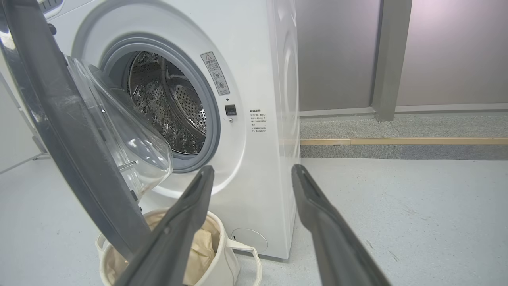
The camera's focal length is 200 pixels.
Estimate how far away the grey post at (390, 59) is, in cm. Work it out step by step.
Physical size ≈ 13.6 cm
Endpoints: (376, 58), (403, 61)
Size in the image = sqrt((403 - 376)^2 + (61 - 58)^2) = 27 px
Distance from the camera = focal length * physical size / size in the image = 200 * 13.6 / 27 = 100.7 cm
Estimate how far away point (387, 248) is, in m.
0.588
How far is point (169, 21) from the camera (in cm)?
36.4
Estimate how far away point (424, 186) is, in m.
0.793
